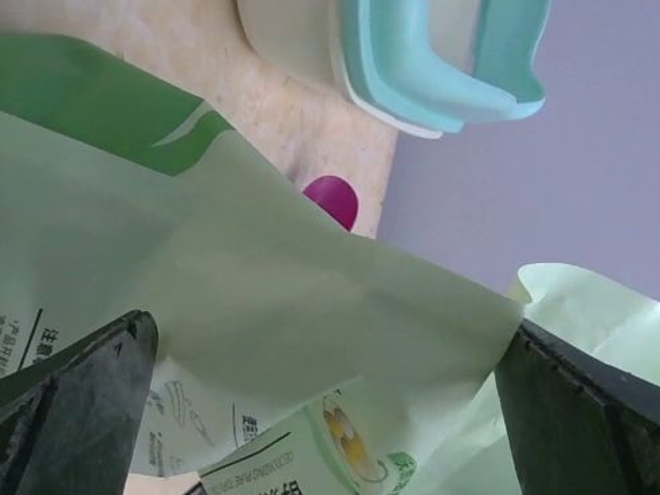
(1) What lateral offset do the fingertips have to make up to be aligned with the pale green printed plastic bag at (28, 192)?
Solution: left 3.1 in
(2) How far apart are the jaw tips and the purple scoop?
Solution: ~15.6 in
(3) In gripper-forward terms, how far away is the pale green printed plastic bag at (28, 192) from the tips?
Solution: ~1.2 in
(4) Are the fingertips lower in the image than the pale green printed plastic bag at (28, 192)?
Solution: yes
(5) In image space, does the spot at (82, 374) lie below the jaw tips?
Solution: yes
